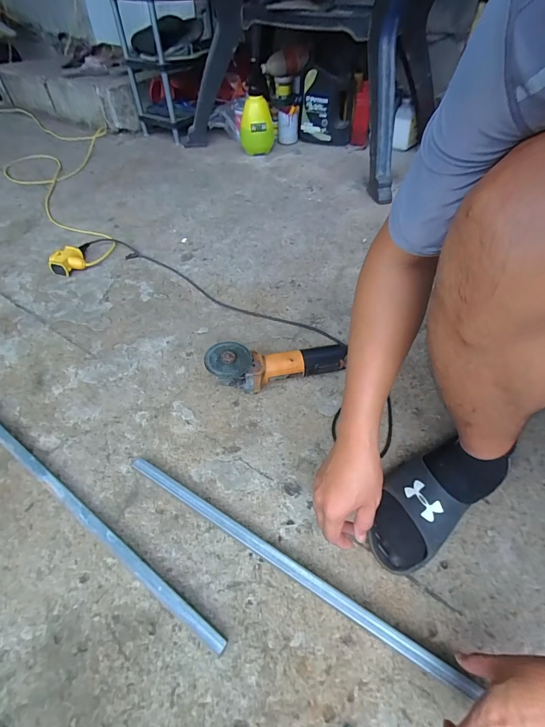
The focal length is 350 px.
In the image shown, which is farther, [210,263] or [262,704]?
[210,263]

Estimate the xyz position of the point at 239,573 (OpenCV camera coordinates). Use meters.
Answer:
(-0.048, 0.306, 0.504)

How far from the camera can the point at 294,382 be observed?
71.3 centimetres

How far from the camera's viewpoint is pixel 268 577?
500 mm

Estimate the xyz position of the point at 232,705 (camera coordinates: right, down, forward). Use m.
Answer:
(-0.049, 0.413, 0.418)

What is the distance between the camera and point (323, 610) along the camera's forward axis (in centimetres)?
47.6

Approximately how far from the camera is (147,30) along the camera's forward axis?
128.6cm

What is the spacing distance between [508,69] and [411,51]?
1.416 metres

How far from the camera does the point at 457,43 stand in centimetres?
129.9

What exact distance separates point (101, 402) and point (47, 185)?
1.047 meters

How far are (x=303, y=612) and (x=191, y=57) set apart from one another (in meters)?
1.795

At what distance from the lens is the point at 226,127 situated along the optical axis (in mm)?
1491

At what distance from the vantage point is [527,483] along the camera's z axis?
22.88 inches

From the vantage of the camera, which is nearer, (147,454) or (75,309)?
(147,454)

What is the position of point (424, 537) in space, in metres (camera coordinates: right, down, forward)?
(0.214, 0.245, 0.487)

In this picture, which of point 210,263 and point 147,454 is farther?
point 210,263

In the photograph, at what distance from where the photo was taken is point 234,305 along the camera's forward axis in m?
0.866

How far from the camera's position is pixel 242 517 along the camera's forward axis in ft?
1.812

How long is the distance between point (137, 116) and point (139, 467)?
61.30 inches

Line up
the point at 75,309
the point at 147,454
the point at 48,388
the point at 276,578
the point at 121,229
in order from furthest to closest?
1. the point at 121,229
2. the point at 75,309
3. the point at 48,388
4. the point at 147,454
5. the point at 276,578

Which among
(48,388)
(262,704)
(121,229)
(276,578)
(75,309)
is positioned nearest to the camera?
(262,704)

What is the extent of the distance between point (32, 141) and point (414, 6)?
1.490 meters

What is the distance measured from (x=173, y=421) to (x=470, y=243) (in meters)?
0.575
